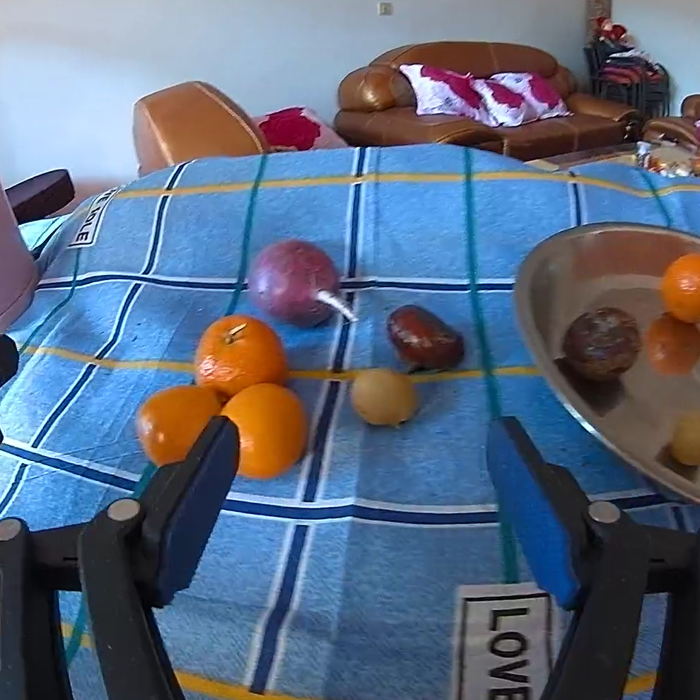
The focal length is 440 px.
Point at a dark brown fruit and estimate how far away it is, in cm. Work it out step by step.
Position in the image: (423, 341)
Edges: (388, 337), (462, 337)
Apparent span = 462 − 388 = 74 px
Actual span ≈ 3.7 cm
Depth = focal length × actual span / apparent span = 440 × 3.7 / 74 = 22.0 cm
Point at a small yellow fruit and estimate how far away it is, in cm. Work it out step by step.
Position in the image: (383, 395)
Edges: (351, 397), (418, 397)
Apparent span = 418 − 351 = 67 px
Actual span ≈ 3.0 cm
Depth = focal length × actual span / apparent span = 440 × 3.0 / 67 = 19.7 cm
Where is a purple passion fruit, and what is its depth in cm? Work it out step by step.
Position in the image: (293, 281)
Edges: (249, 289), (338, 278)
Apparent span = √((338 − 249)² + (289 − 278)²) = 90 px
Actual span ≈ 5.0 cm
Depth = focal length × actual span / apparent span = 440 × 5.0 / 90 = 24.4 cm
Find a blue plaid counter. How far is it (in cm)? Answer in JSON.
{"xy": [391, 529], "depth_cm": 14.7}
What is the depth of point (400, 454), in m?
0.180
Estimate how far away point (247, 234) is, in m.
0.304
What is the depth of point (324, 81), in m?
2.370
